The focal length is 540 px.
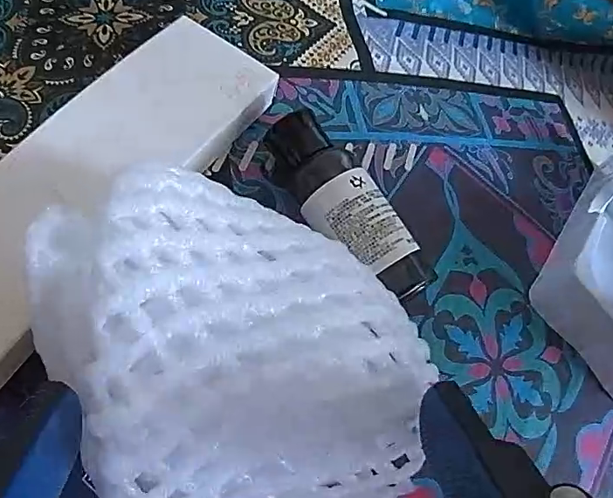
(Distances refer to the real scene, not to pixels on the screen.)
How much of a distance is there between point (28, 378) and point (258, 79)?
0.431ft

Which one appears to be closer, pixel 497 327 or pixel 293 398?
pixel 293 398

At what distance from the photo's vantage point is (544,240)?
22.6 cm

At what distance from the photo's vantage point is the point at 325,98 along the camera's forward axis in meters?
0.221

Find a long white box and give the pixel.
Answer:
(85, 204)

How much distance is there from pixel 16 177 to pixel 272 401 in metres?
0.109

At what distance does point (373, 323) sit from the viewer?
0.123m

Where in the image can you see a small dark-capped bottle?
(355, 204)

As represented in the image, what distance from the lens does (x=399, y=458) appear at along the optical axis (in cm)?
12.4

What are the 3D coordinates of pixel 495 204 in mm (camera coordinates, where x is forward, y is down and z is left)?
(225, -19, -83)

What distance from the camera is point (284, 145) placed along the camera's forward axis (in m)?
0.181

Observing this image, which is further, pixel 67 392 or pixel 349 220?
pixel 349 220

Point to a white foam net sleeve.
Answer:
(224, 352)

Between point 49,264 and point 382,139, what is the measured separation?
15.2 cm

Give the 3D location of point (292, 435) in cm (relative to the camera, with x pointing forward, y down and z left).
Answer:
(11.2, 4.1, 0.2)

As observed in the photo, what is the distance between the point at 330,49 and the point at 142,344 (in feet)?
0.580

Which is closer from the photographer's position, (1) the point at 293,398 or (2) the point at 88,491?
(1) the point at 293,398

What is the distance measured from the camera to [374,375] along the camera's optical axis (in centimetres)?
11.7

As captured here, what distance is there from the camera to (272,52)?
22.3cm

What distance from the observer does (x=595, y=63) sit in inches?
11.85
